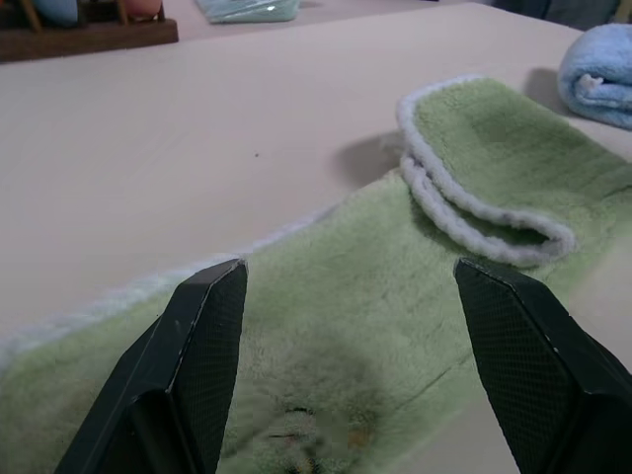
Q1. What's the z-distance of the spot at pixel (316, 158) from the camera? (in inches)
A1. The spot at pixel (316, 158) sits about 9.4 inches away.

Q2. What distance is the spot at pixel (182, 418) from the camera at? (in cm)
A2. It's about 6.1 centimeters away.

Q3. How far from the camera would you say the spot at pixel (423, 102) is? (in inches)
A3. It's 8.5 inches away.

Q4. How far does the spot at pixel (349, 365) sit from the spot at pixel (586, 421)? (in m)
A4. Estimated: 0.079 meters.

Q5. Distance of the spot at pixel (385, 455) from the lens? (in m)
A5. About 0.111 meters.

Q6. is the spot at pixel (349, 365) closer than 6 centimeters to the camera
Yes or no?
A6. no

